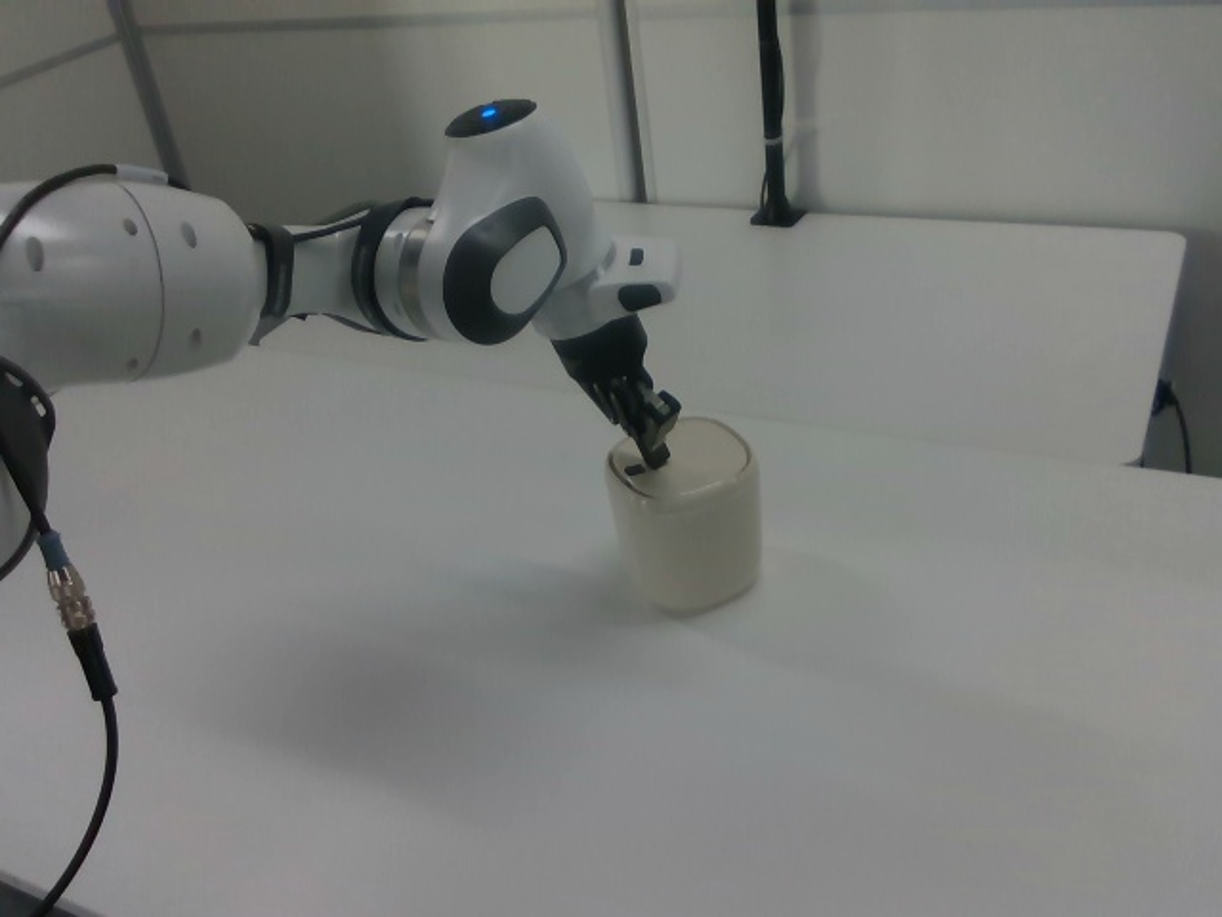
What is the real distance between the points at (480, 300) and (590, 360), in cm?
16.1
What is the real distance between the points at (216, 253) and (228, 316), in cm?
3.5
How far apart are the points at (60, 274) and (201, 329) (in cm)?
8.0
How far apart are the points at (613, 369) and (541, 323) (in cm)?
7.2
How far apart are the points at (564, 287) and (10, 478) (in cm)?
44.8
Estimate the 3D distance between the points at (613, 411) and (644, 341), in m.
0.081
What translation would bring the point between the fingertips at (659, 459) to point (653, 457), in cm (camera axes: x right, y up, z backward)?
-0.6, 0.2, 1.6
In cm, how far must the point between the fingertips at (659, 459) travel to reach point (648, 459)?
1.8
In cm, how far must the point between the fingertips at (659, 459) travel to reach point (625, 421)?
7.3
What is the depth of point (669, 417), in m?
0.963
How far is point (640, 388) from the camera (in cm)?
95.9
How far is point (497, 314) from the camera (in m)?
0.801
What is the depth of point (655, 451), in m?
1.029
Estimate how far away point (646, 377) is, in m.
0.956
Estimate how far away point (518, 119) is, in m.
0.809
